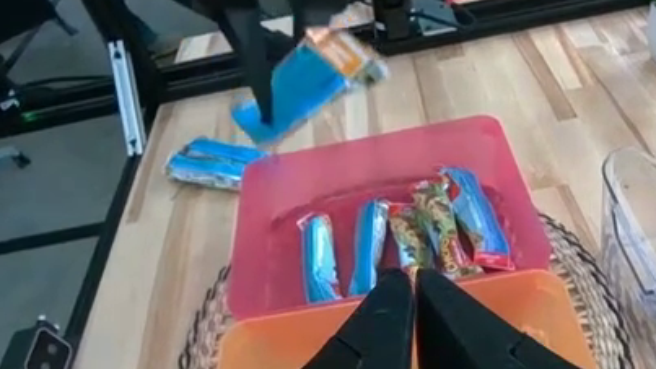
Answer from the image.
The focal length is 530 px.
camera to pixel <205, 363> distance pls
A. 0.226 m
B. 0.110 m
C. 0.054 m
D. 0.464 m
D
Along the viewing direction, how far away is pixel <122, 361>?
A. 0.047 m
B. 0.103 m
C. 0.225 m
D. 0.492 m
D
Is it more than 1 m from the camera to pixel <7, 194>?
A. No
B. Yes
B
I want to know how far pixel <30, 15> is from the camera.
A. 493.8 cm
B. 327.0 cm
B
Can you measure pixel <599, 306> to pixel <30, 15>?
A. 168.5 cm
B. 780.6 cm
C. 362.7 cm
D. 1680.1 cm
C
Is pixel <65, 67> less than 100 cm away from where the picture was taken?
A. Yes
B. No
B
